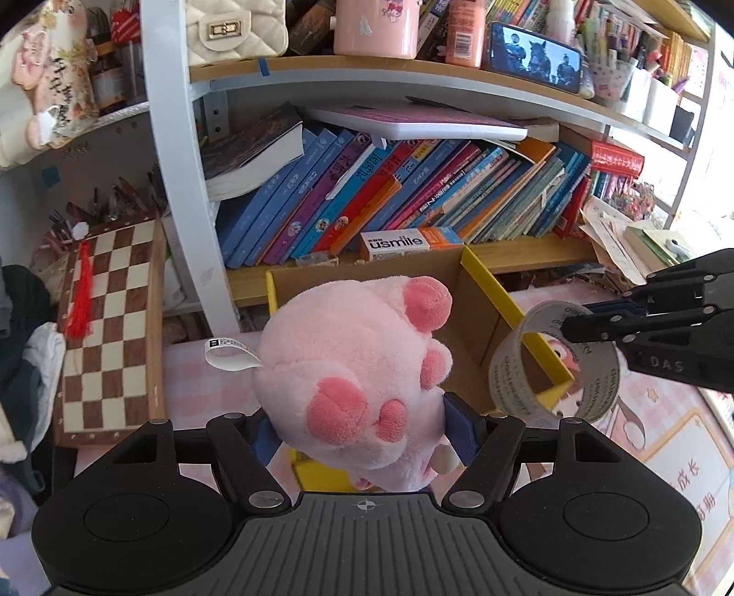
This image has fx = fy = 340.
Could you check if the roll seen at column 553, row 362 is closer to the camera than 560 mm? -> Yes
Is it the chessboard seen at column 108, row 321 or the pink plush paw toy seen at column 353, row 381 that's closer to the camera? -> The pink plush paw toy
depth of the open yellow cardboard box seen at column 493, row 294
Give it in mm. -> 356 mm
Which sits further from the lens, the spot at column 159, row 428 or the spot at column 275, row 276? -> The spot at column 275, row 276
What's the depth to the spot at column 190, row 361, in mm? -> 400 mm
